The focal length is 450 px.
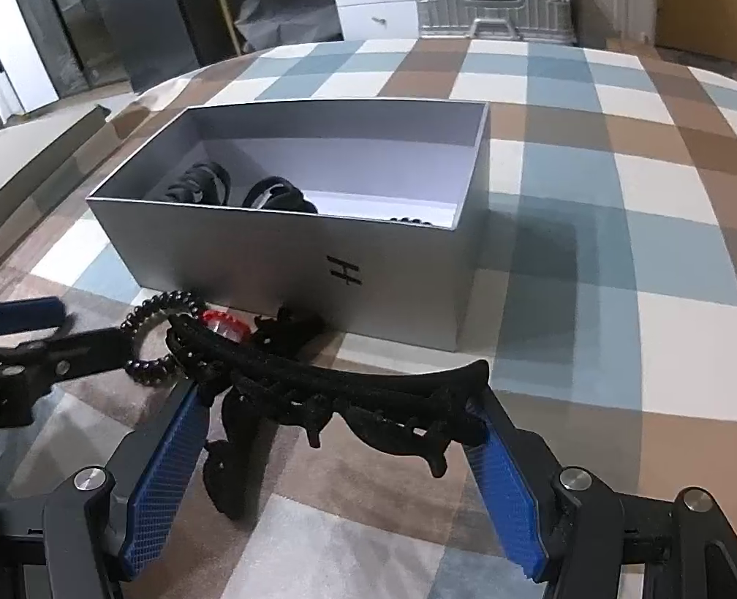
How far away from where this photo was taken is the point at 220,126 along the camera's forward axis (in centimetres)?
25.2

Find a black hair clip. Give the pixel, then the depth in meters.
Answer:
(346, 398), 0.102 meters

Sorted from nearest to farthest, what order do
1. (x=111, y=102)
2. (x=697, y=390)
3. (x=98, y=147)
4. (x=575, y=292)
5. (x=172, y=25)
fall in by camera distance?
(x=697, y=390) < (x=575, y=292) < (x=98, y=147) < (x=172, y=25) < (x=111, y=102)

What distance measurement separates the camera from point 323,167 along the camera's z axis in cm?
25.5

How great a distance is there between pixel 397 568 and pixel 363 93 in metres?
0.36

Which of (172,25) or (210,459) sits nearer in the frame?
(210,459)

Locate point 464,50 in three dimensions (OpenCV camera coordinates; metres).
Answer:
(0.107, -0.263, 0.422)

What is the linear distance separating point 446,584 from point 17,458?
20.5 cm

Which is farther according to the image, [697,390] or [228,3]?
[228,3]

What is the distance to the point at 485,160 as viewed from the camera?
0.20 metres

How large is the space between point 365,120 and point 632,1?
147.6 cm

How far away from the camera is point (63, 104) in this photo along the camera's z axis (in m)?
2.13

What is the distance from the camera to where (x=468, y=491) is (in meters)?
0.14

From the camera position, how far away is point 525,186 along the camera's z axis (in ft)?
0.82

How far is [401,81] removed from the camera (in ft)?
1.24

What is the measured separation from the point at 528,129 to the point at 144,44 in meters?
2.11

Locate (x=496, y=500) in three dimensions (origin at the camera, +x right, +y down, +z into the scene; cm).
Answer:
(2.8, 4.3, 8.7)

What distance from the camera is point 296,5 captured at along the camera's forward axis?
1667mm
